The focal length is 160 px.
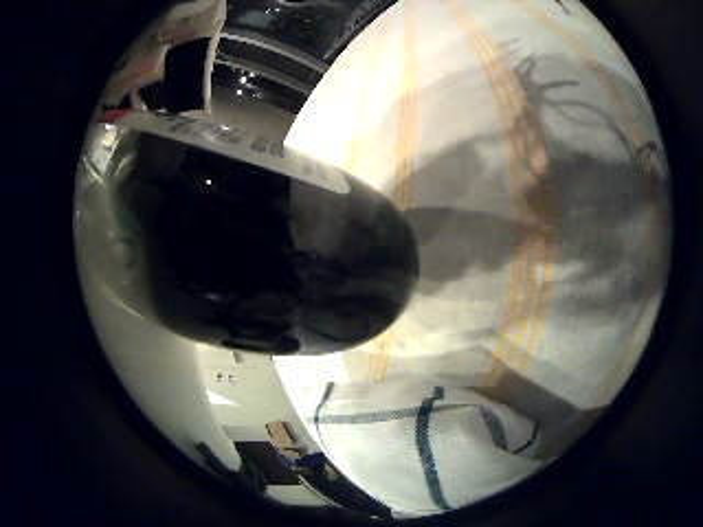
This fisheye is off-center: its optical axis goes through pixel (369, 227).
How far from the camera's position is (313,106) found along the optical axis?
0.47 m

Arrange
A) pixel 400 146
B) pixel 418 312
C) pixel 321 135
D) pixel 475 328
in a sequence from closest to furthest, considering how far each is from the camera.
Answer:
1. pixel 475 328
2. pixel 418 312
3. pixel 400 146
4. pixel 321 135

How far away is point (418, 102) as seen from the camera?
10.6 centimetres

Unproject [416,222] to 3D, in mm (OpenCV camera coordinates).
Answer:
(25, 3, 90)

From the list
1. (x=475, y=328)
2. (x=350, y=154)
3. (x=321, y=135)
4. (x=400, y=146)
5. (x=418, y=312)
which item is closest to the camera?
(x=475, y=328)

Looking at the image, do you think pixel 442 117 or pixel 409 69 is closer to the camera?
pixel 442 117

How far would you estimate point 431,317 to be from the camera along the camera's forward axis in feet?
0.23

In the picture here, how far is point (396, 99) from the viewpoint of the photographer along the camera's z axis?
5.02 inches

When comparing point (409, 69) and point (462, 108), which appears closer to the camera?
point (462, 108)

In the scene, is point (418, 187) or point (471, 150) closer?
point (471, 150)

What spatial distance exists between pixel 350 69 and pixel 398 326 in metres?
0.42

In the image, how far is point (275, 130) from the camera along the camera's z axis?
5.676 ft

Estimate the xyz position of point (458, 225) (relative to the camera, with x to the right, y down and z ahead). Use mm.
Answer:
(39, 3, 71)

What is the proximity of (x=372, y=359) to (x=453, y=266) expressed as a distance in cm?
8.4

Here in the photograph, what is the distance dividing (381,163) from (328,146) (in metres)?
0.15

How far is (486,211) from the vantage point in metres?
0.06

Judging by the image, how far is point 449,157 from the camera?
3.18 inches

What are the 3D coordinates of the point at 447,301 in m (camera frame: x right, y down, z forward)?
(0.034, 0.038, 0.066)

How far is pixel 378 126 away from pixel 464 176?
99 millimetres

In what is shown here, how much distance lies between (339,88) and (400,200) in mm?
322

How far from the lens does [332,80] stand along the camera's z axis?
1.220 feet

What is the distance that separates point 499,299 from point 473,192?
0.154 ft

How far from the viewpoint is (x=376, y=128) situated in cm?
14.2
